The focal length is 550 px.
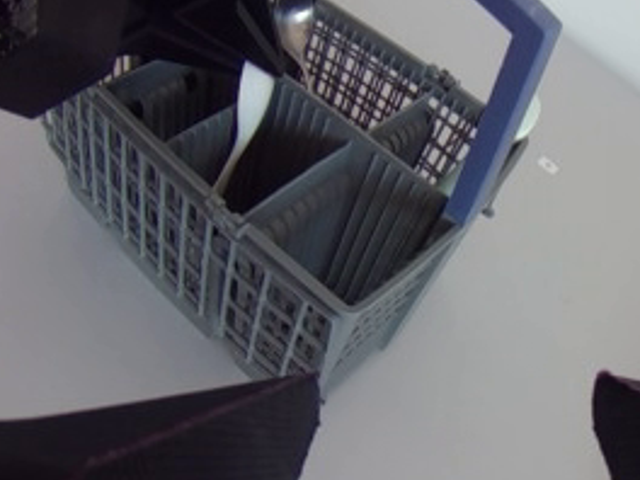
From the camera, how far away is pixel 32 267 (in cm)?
29.5

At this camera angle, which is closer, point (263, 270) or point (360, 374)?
point (263, 270)

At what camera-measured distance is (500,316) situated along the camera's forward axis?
33.8 cm

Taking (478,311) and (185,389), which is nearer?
(185,389)

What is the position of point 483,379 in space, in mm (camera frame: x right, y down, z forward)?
(94, 83, 309)

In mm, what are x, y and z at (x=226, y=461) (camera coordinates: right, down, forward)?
(-16, 34, 80)

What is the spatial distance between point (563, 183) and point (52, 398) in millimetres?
415

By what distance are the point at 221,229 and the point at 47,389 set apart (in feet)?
0.482

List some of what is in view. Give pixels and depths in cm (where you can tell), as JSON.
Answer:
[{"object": "basket", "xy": [267, 221]}, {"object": "silver handle", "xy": [248, 98], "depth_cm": 24.2}]

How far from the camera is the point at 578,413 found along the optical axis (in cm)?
30.3

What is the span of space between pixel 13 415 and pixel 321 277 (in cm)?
18.5

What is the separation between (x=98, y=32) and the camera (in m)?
0.121

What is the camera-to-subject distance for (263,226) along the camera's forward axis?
0.218 m

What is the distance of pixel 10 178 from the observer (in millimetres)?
328

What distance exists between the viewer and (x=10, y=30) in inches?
4.35

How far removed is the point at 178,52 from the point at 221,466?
0.563ft

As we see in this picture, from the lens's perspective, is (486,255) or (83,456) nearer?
(83,456)

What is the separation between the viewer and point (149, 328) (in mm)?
289
